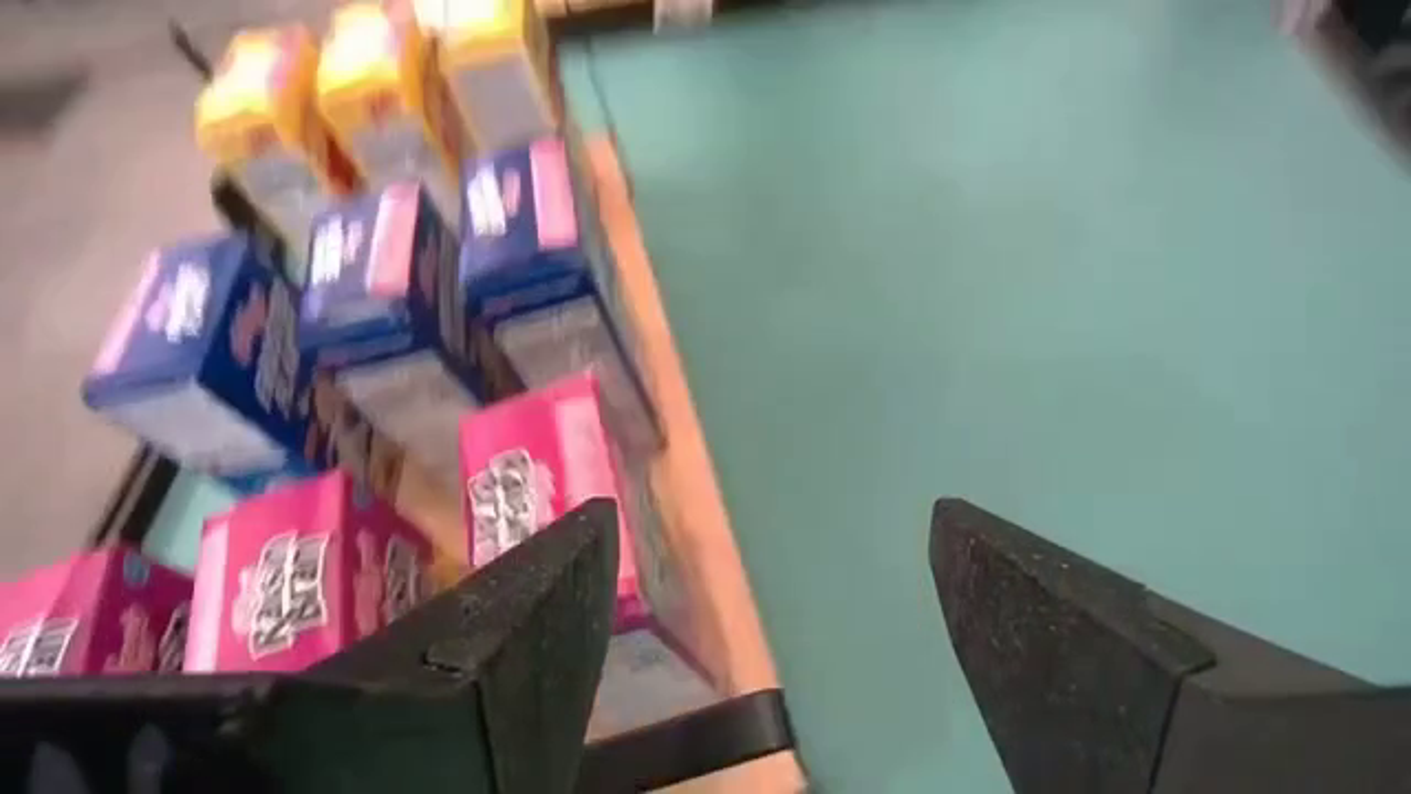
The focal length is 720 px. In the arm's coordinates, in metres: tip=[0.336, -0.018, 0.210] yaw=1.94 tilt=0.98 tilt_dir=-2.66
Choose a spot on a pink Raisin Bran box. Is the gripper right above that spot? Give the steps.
Pink Raisin Bran box: at (311, 559)
Where the gripper would land: (833, 763)
Gap right in the image ≈ -0.122 m
Gap up in the image ≈ 0.026 m
Image right, in the arm's axes = (cos(yaw), sin(yaw)) = (cos(1.94), sin(1.94)) = (-0.361, 0.933)
Image up, in the arm's axes = (-sin(yaw), cos(yaw)) = (-0.933, -0.361)
Move = gap right × image right + gap up × image up = -0.122 × (-0.361, 0.933) + 0.026 × (-0.933, -0.361) = (0.020, -0.123) m
New position = tip + move = (0.336, -0.018) + (0.020, -0.123) = (0.356, -0.141) m
Length of the move = √(0.020² + (-0.123)²) = 0.125 m
Lined up (within 0.02 m)? 0.125 ≥ 0.02, so no
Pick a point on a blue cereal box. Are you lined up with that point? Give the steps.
Blue cereal box: at (413, 362)
Where the gripper would land: (833, 763)
Gap right in the image ≈ -0.128 m
Gap up in the image ≈ 0.109 m
Image right, in the arm's axes = (cos(yaw), sin(yaw)) = (cos(1.94), sin(1.94)) = (-0.361, 0.933)
Image up, in the arm's axes = (-sin(yaw), cos(yaw)) = (-0.933, -0.361)
Move = gap right × image right + gap up × image up = -0.128 × (-0.361, 0.933) + 0.109 × (-0.933, -0.361) = (-0.055, -0.159) m
New position = tip + move = (0.336, -0.018) + (-0.055, -0.159) = (0.281, -0.177) m
Length of the move = √((-0.055)² + (-0.159)²) = 0.168 m
Lined up (within 0.02 m)? 0.168 ≥ 0.02, so no
